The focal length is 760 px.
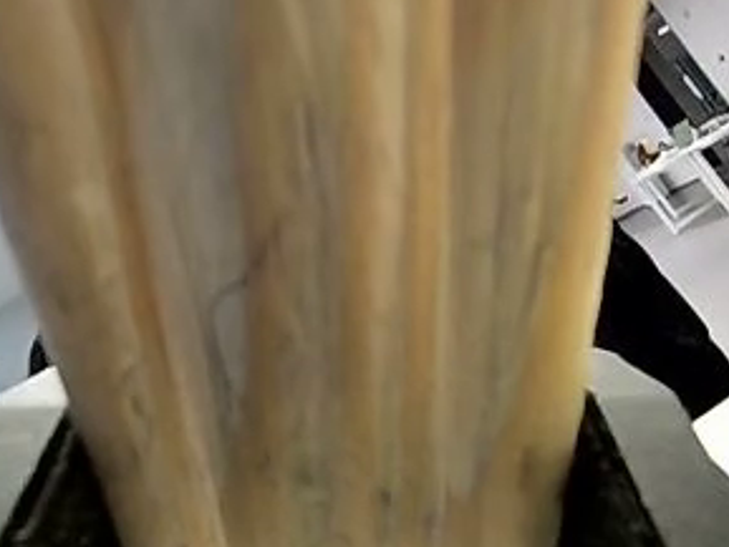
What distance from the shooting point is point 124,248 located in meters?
0.058

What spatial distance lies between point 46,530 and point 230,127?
0.036m

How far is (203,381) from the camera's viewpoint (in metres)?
0.062

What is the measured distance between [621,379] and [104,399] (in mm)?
49

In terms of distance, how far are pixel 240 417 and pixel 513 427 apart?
0.92 inches

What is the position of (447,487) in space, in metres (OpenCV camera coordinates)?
(0.007, 0.019, 0.068)

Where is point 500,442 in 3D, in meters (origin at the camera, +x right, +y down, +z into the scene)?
(0.012, 0.015, 0.067)

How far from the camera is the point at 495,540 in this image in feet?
0.235

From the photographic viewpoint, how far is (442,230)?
0.059 meters

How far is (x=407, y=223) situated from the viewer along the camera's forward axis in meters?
0.058

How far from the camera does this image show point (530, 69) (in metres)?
0.056

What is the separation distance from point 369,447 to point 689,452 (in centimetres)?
2.7

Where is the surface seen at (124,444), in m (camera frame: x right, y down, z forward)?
(-0.021, 0.015, 0.065)

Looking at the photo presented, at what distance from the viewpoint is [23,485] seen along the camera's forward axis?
6.1 cm

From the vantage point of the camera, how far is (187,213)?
0.057 meters

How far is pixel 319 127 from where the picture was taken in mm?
56
